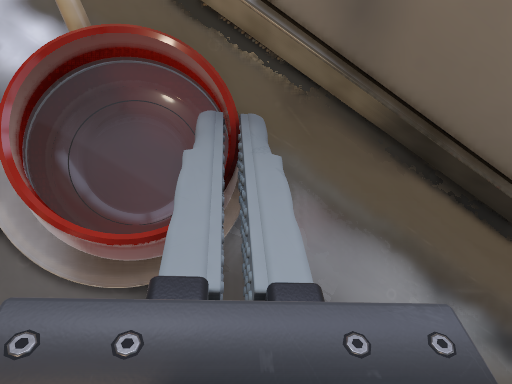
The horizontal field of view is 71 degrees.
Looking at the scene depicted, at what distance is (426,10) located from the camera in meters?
0.190

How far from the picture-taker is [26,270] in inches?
8.16

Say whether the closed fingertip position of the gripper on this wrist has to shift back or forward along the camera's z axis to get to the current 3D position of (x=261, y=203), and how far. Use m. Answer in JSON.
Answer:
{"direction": "back", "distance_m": 0.060}

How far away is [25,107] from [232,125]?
85 mm

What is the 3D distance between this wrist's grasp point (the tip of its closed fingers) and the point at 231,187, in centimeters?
2.8

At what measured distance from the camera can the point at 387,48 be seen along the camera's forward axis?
0.225 meters

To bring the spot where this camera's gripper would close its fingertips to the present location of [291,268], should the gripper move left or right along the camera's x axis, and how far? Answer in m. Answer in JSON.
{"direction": "right", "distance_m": 0.020}

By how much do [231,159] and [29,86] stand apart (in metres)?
0.086

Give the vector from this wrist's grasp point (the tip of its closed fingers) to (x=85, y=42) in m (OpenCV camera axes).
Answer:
(-0.059, -0.033, -0.016)

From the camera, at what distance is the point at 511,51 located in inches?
7.30

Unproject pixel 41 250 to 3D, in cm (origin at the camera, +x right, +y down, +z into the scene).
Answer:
(-11.6, 3.2, 19.4)

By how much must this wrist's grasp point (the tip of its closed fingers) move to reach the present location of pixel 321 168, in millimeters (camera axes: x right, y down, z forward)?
(60, 12, 99)

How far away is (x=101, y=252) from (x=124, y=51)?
3.68 inches

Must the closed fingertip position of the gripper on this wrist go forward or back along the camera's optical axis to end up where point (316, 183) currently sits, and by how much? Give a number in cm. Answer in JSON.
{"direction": "forward", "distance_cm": 9.6}

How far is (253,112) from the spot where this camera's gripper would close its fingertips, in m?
0.098

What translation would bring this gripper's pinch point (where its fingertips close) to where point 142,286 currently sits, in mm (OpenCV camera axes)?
(-59, 88, 56)

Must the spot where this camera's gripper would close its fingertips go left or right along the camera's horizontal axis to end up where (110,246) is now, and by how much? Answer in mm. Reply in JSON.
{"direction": "left", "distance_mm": 47}

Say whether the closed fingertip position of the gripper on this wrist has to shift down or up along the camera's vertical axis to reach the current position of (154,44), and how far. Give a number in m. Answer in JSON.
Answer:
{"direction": "up", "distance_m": 0.036}

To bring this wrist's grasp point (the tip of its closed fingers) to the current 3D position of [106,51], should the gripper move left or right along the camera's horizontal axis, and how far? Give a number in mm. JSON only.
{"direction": "left", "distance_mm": 57}

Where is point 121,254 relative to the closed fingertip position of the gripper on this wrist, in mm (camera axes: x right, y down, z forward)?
(-47, 56, -9)
